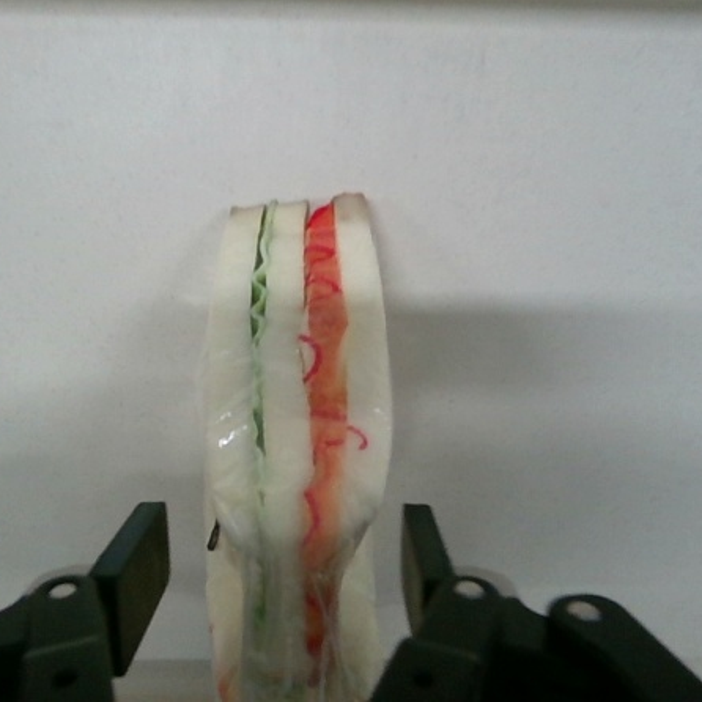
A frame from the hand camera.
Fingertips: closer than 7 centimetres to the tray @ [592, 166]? no
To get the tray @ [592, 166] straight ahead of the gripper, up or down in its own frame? up
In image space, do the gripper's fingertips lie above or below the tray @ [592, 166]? below
